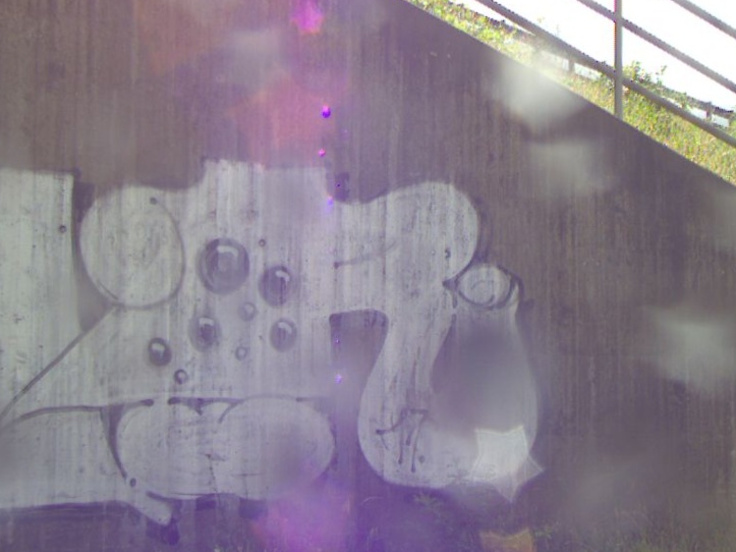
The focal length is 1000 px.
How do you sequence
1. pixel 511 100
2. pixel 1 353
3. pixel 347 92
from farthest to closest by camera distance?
1. pixel 511 100
2. pixel 347 92
3. pixel 1 353

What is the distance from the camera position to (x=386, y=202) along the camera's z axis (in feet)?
20.8

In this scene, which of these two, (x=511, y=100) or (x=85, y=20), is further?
(x=511, y=100)

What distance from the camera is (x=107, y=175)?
5.57 m

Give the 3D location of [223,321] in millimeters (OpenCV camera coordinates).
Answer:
(-852, 257, 5864)

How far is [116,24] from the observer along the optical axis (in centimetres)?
562

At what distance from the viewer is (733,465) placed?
23.6 feet

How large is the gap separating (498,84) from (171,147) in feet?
7.61

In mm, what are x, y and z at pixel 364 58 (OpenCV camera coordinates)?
(-22, -1314, 6318)

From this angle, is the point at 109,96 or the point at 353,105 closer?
the point at 109,96

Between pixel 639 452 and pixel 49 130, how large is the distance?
4.38 meters

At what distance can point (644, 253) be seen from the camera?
23.3 ft

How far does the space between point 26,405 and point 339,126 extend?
96.5 inches

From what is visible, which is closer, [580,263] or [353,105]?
[353,105]

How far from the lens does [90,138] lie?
5.52 meters

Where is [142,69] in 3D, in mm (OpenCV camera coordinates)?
(-1295, -1134, 5708)

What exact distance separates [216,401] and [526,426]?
2.09 metres

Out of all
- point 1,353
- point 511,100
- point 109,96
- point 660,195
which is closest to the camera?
point 1,353

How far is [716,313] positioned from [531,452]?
5.74 ft

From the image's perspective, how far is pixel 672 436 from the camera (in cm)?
707

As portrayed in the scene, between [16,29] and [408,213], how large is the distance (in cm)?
256

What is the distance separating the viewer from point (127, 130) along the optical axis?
562 centimetres

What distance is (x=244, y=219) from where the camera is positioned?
234 inches
